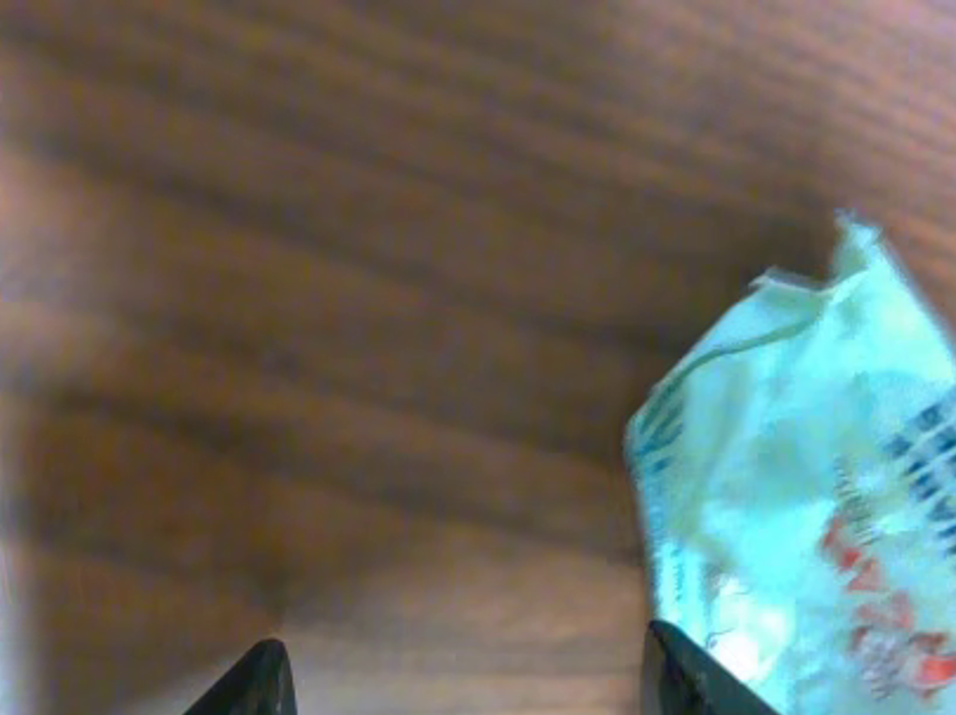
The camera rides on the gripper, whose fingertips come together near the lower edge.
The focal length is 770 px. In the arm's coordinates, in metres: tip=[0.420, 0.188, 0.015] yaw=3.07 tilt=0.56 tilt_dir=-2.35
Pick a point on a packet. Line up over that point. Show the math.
Packet: at (829, 499)
Where the gripper would land: (394, 652)
Error right in the image ≈ 0.067 m
Error up in the image ≈ 0.022 m
Image right, in the arm's axes = (cos(yaw), sin(yaw)) = (cos(3.07), sin(3.07)) = (-0.997, 0.072)
Image up, in the arm's axes = (-sin(yaw), cos(yaw)) = (-0.072, -0.997)
Move = error right × image right + error up × image up = 0.067 × (-0.997, 0.072) + 0.022 × (-0.072, -0.997) = (-0.068, -0.017) m
Goal = tip + move = (0.420, 0.188) + (-0.068, -0.017) = (0.352, 0.171) m
Distance to move = √((-0.068)² + (-0.017)²) = 0.070 m
Lined up to begin with (within 0.02 m)? 0.070 ≥ 0.02, so no
